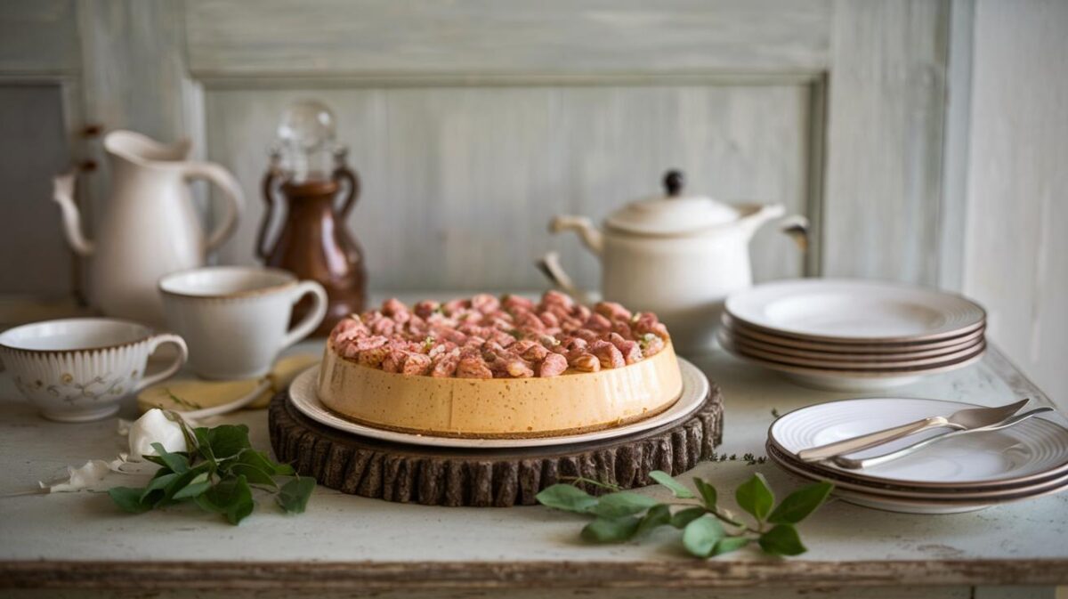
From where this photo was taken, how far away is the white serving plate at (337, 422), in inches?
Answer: about 44.7 inches
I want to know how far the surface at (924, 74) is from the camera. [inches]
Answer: about 63.0 inches
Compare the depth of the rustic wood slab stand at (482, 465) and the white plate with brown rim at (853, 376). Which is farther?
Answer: the white plate with brown rim
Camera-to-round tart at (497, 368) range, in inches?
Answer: about 44.1 inches
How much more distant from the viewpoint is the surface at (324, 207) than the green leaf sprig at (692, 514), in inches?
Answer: about 16.7 inches
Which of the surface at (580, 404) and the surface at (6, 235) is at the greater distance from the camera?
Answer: the surface at (6, 235)
